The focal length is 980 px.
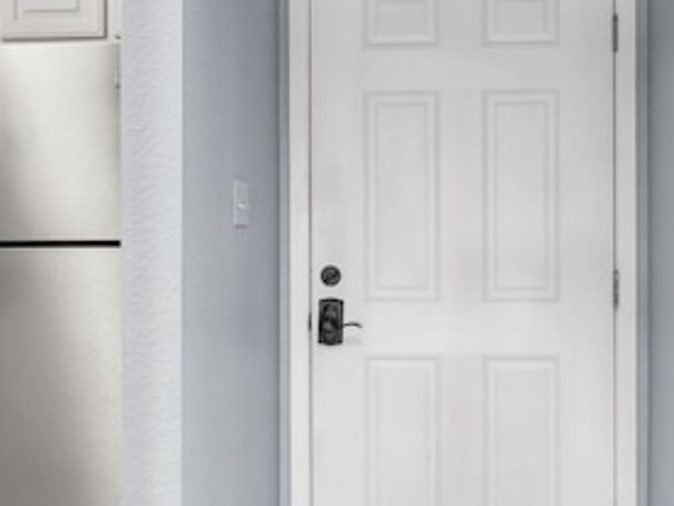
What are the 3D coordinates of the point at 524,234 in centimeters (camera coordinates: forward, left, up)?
(292, -57, 6)

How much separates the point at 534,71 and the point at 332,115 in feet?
2.05

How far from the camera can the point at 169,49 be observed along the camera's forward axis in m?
2.01

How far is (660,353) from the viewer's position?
8.81 ft

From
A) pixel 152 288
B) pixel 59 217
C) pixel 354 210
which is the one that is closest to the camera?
pixel 152 288

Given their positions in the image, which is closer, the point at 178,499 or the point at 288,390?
the point at 178,499

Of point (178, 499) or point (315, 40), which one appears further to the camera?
point (315, 40)

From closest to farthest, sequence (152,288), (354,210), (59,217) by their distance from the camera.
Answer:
(152,288) < (59,217) < (354,210)

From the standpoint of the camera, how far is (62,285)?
2477 millimetres

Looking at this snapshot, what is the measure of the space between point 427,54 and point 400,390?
1022 millimetres

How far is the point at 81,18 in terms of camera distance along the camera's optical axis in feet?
9.99

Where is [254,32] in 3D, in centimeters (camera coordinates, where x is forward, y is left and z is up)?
(270, 22, 59)

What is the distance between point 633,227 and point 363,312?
85 centimetres

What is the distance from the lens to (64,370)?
8.16 ft

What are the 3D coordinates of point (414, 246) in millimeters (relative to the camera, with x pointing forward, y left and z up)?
(2974, -240, 18)

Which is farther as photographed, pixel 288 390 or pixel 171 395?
pixel 288 390

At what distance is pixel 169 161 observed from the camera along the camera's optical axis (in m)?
2.01

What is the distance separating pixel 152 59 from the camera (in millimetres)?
2009

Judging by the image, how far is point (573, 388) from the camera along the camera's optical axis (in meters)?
2.90

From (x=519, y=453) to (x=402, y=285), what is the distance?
2.04ft

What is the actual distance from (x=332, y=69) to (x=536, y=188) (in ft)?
2.35

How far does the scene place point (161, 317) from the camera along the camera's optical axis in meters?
2.02

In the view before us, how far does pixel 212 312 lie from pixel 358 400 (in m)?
0.89
